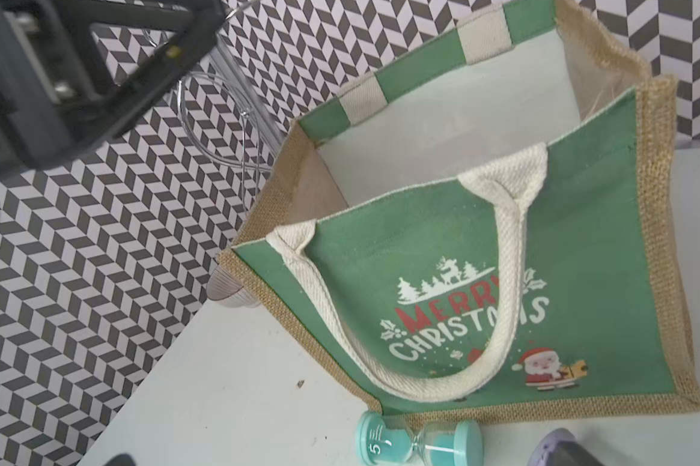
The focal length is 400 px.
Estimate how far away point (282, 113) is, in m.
0.772
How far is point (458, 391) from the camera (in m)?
0.247
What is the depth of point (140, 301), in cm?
72.5
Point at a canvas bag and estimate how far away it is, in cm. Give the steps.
Location: (455, 240)
Edge pixels: (245, 221), (668, 186)
Apparent size = sqrt((668 - 245)^2 + (221 - 186)^2) = 424 px
Physical size ≈ 24.9 cm
Distance = focal length * physical size / apparent size = 400 * 24.9 / 424 = 23.5 cm
